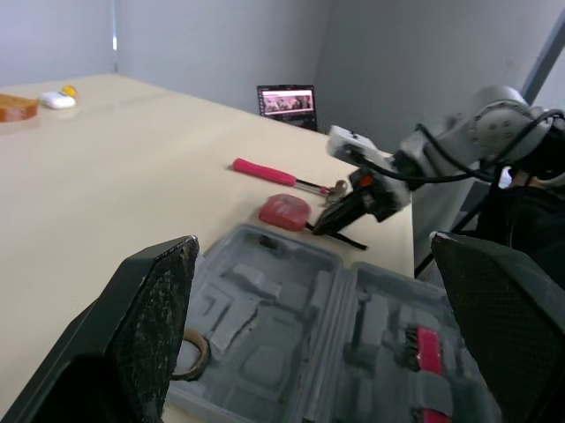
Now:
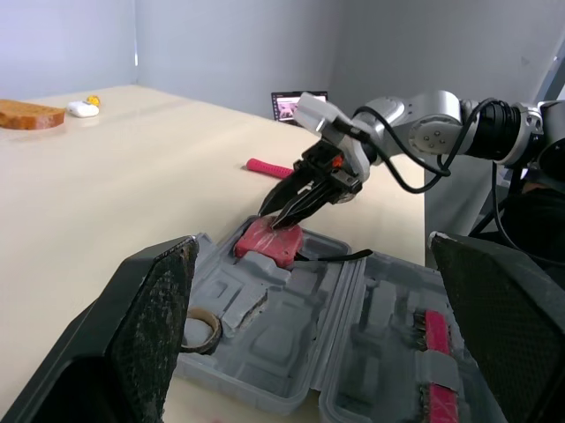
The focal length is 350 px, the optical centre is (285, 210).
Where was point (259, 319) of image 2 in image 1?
[249, 338]
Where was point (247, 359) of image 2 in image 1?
[237, 385]
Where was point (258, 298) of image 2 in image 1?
[248, 315]
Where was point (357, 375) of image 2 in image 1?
[350, 399]
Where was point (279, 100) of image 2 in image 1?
[265, 94]
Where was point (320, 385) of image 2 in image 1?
[314, 413]
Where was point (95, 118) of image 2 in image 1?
[71, 110]
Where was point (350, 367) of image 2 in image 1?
[344, 390]
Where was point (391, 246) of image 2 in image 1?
[381, 255]
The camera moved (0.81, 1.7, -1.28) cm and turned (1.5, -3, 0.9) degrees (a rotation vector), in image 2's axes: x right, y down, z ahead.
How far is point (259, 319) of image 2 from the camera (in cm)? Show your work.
In image 1: (249, 338)
Lens distortion: small
Without the rotation = (249, 338) rotated by (-1.5, 3, -0.9) degrees = (269, 348)
Parallax in y = 348 − 319 = 29 px
Pixels from centre = 348 − 210 = 138 px
Depth = (focal length × move down − pixels from centre × move ahead) / parallax = (350 × 1.7 − 138 × (-1.28)) / 29 = (595 − (-176.64)) / 29 = 771.64 / 29 = 26.6 cm
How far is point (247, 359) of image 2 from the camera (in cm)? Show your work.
In image 1: (237, 385)
Lens distortion: small
Without the rotation = (237, 385) rotated by (-1.5, 3, -0.9) degrees = (258, 396)
Parallax in y = 396 − 359 = 37 px
Pixels from centre = 396 − 210 = 186 px
Depth = (focal length × move down − pixels from centre × move ahead) / parallax = (350 × 1.7 − 186 × (-1.28)) / 37 = (595 − (-238.08)) / 37 = 833.08 / 37 = 22.5 cm
